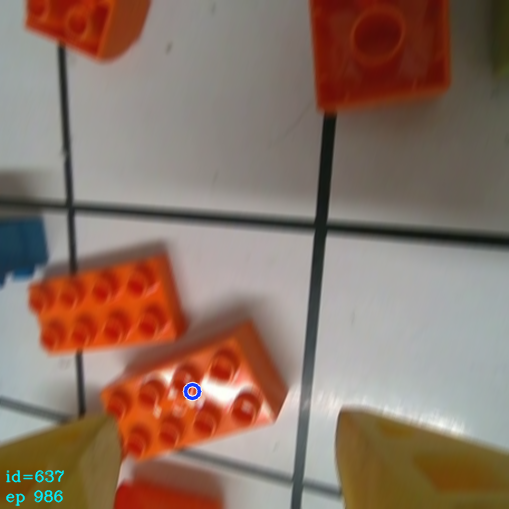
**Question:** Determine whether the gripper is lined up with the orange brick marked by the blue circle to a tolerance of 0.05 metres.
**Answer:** yes

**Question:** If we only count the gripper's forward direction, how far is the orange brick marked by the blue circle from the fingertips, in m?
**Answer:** 0.048 metres

